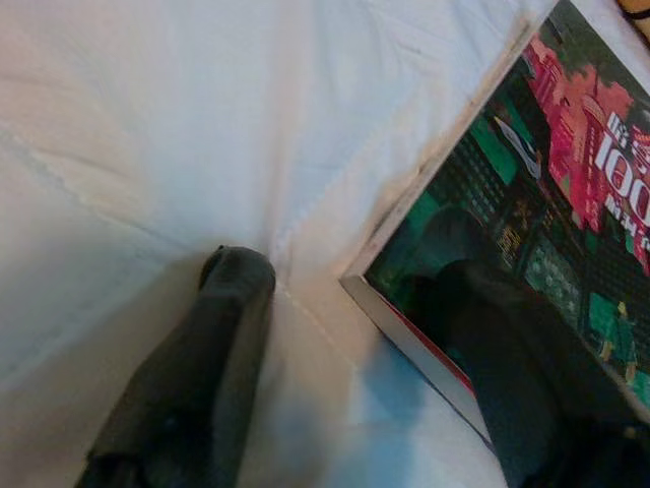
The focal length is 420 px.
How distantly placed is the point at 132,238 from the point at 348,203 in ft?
0.18

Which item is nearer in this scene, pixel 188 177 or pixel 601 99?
pixel 188 177

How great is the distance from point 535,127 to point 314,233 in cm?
10.1

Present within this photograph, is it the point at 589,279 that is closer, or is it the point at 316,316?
the point at 316,316

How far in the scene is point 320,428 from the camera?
0.311ft

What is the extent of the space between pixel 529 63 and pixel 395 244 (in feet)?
0.36

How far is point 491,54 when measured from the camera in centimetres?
15.9

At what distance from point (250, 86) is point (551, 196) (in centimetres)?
10.9

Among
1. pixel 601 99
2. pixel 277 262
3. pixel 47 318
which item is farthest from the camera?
pixel 601 99

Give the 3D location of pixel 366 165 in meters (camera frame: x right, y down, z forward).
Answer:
(0.011, -0.024, 0.122)

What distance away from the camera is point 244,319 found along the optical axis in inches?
2.87

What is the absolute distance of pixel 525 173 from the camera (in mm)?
142

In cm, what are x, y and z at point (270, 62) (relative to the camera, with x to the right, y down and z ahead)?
(-1.6, -5.1, 11.4)

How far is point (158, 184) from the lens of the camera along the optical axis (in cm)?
9.4

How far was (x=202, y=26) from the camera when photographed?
10.5 centimetres

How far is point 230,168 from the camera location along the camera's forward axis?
104 mm

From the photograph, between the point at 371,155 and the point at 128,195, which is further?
the point at 371,155

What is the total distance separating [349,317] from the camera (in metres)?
0.11

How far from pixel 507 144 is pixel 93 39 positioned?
12.5 cm

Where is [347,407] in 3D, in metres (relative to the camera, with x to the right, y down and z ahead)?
(0.004, 0.039, 0.100)

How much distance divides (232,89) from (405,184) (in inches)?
2.18

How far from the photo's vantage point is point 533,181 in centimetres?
14.3

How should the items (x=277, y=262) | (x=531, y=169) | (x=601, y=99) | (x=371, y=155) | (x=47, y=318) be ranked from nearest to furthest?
(x=47, y=318) < (x=277, y=262) < (x=371, y=155) < (x=531, y=169) < (x=601, y=99)
